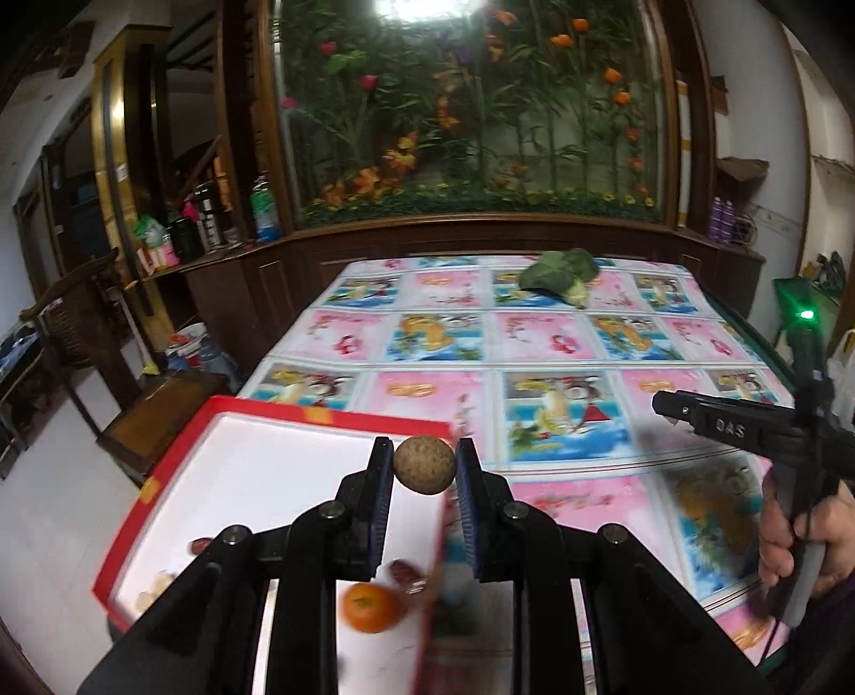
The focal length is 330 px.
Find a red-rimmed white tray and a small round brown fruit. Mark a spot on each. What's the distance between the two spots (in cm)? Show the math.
Red-rimmed white tray: at (254, 464), depth ≈ 26.8 cm
Small round brown fruit: at (422, 459), depth ≈ 10.6 cm
Offset across the image ≈ 17.0 cm
Depth offset = 26.8 - 10.6 = 16.2 cm
Distance = √(offset across the image² + depth offset²) = √(17.0² + 16.2²) = 23.5 cm
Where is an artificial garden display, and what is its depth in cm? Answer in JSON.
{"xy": [508, 105], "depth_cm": 101.0}
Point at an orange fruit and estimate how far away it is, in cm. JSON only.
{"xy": [372, 609], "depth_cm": 14.7}
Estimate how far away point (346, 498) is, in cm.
8.3
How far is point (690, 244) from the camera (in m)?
1.055
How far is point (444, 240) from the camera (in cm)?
128.8
